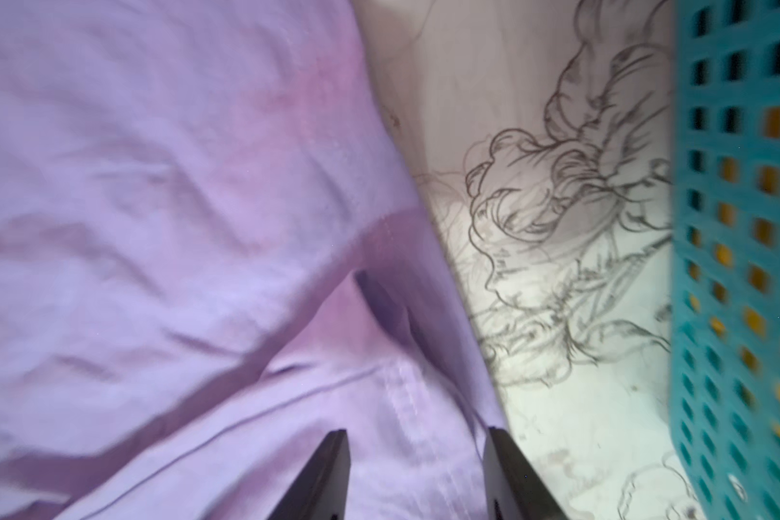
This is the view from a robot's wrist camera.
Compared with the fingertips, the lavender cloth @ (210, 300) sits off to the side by eight centimetres to the left.
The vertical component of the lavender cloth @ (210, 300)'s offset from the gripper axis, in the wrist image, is two centimetres up.
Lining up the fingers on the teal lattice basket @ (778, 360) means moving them eight centimetres to the right and four centimetres up.
